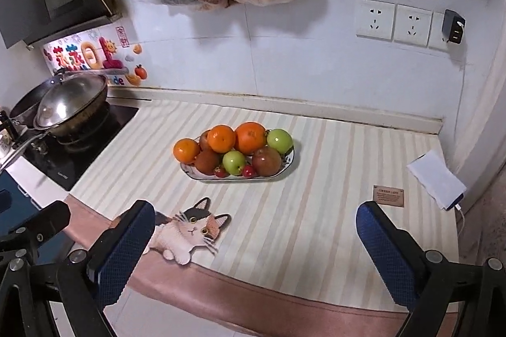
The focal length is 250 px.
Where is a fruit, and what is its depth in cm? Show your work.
Position in the image: (250, 133)
Endpoints: (250, 122), (250, 154)
Size in the image = 154 − 122 = 32 px
Actual size ≈ 7.5 cm
Depth = focal length × actual size ÷ size in the image = 250 × 7.5 ÷ 32 = 58.6 cm
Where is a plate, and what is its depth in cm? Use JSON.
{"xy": [287, 159], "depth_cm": 57.9}
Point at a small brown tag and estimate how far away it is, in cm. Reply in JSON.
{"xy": [388, 196], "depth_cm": 48.2}
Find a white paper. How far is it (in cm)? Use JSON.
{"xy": [429, 168], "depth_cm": 49.5}
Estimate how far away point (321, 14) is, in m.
0.52
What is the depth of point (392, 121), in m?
0.62
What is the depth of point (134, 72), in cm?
84.8
